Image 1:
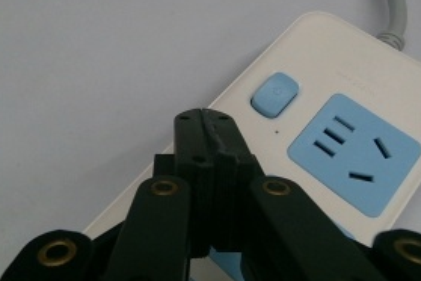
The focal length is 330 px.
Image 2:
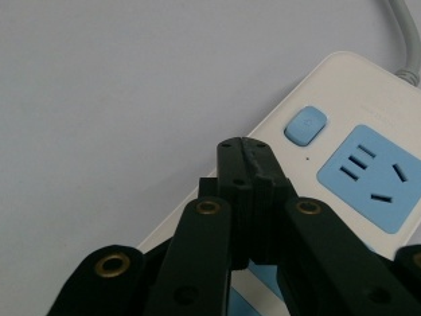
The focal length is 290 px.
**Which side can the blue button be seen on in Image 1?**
right

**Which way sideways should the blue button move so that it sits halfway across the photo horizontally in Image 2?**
left

